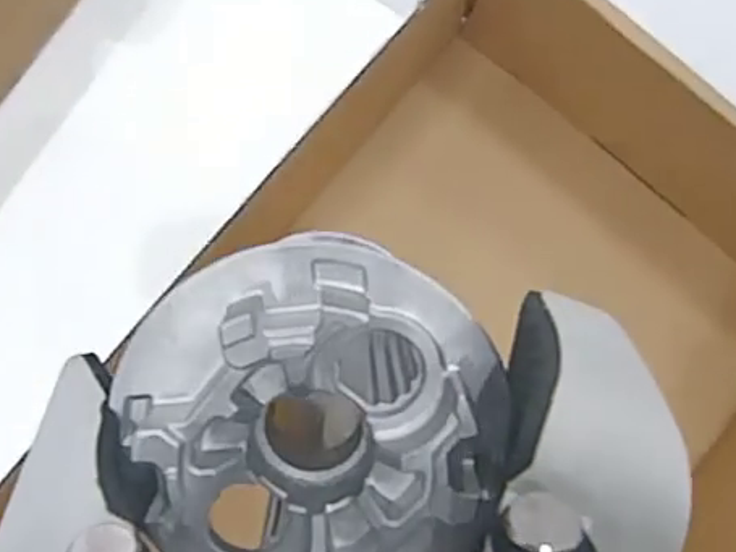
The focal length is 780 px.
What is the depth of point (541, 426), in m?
0.097
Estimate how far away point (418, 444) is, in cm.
10.6
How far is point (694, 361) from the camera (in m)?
0.337
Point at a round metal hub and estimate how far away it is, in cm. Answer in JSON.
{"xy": [308, 373], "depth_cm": 10.6}
